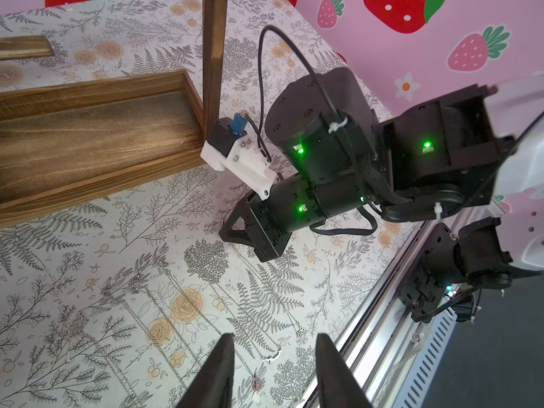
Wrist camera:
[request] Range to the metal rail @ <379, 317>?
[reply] About 36.2cm.
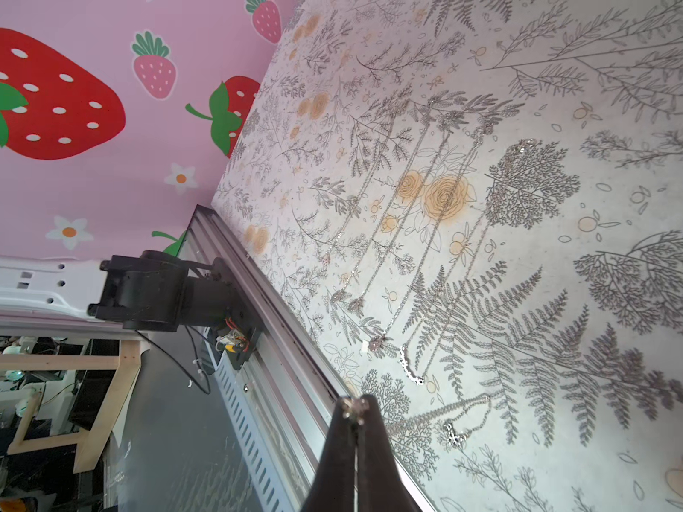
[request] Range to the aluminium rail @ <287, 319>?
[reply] About 35.8cm.
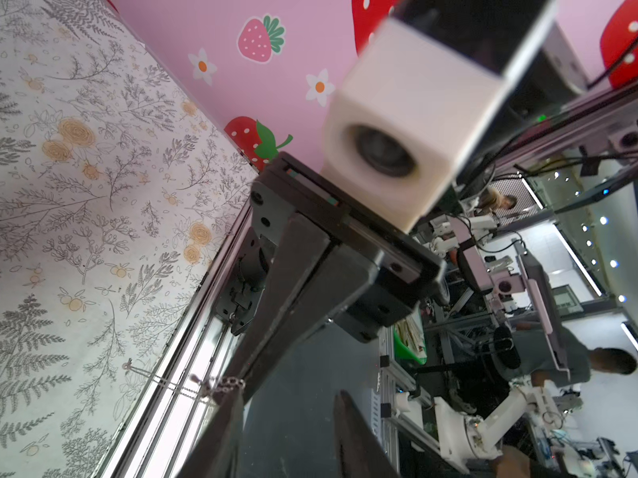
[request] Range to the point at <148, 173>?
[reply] About 39.7cm.
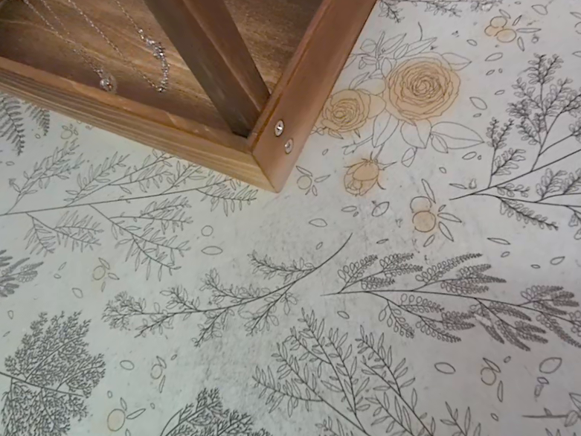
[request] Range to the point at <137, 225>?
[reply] About 27.9cm.
